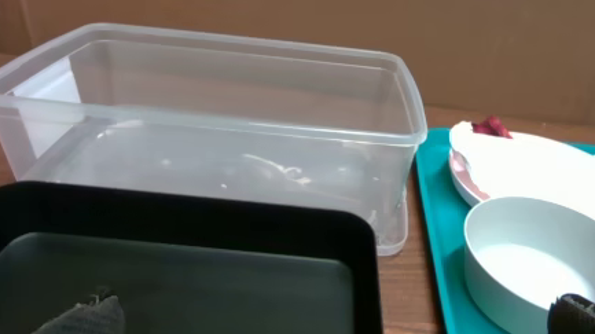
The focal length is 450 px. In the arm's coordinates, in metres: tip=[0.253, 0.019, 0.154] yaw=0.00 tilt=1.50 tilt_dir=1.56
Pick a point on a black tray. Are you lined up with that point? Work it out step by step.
Black tray: pixel (241, 278)
Going straight down, the gripper lands: below the picture
Error right in the picture ≈ -0.048 m
Error up in the picture ≈ 0.162 m
Picture right, in the arm's axes = (cos(yaw), sin(yaw)) = (cos(0.00), sin(0.00)) = (1.000, 0.000)
Picture up, in the arm's axes = (-sin(yaw), cos(yaw)) = (0.000, 1.000)
Move = error right × picture right + error up × picture up = -0.048 × (1.000, 0.000) + 0.162 × (0.000, 1.000) = (-0.048, 0.162) m
Goal = tip + move = (0.253, 0.019) + (-0.048, 0.162) = (0.205, 0.181) m
Length of the move = √((-0.048)² + 0.162²) = 0.169 m
Lined up (within 0.02 m)? 0.169 ≥ 0.02, so no
